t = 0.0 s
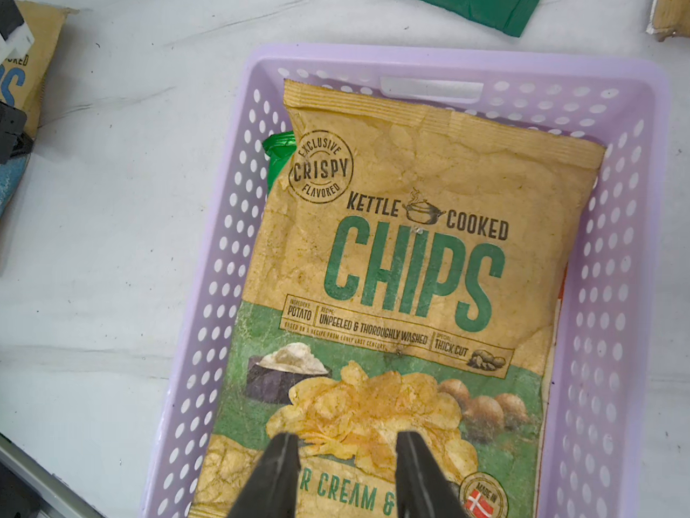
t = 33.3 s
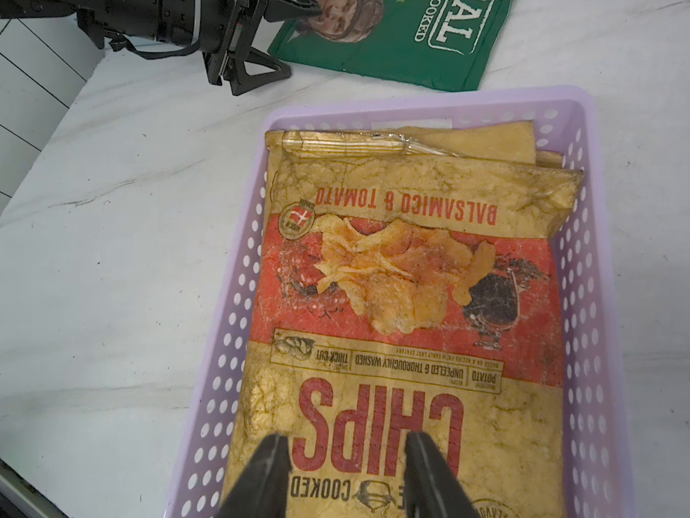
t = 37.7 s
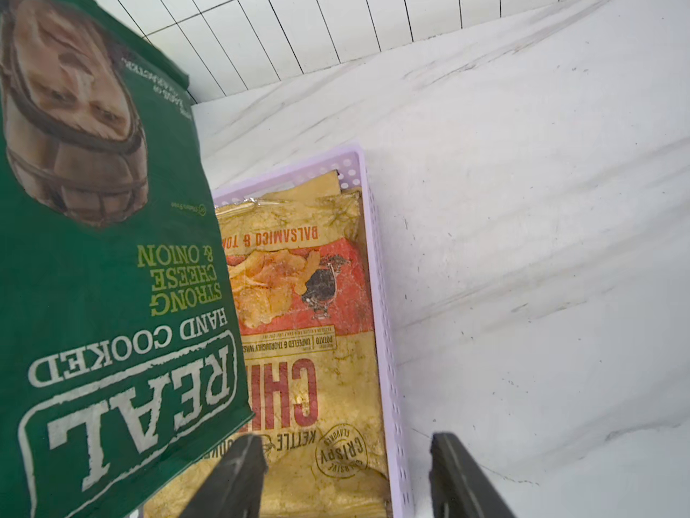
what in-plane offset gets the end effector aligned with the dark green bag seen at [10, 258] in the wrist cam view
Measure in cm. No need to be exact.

Left 12 centimetres and up 3 centimetres.

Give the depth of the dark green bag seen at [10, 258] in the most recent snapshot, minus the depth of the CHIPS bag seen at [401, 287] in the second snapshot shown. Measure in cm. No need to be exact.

-12 centimetres.

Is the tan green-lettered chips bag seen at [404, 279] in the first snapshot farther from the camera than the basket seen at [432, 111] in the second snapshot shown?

No.

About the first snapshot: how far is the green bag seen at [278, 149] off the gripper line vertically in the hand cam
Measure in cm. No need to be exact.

Up 3 centimetres.

